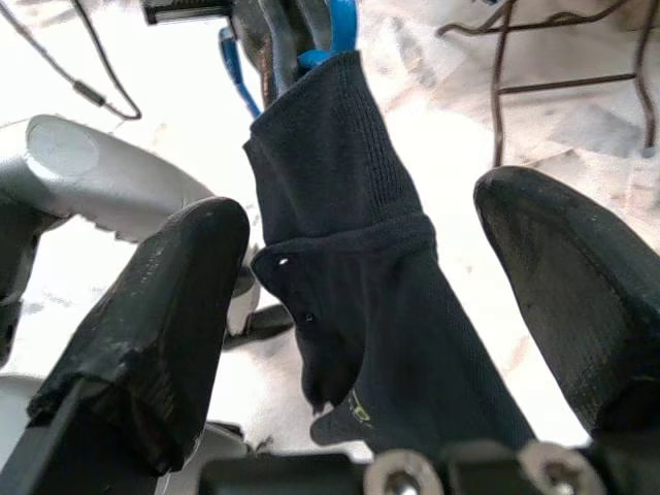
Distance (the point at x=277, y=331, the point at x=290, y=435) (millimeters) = 201
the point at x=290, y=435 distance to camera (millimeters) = 790
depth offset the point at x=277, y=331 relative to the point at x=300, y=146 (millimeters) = 736
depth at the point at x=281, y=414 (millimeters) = 809
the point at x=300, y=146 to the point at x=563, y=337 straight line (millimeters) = 86
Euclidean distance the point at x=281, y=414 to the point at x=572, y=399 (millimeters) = 813
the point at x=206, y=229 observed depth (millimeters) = 78
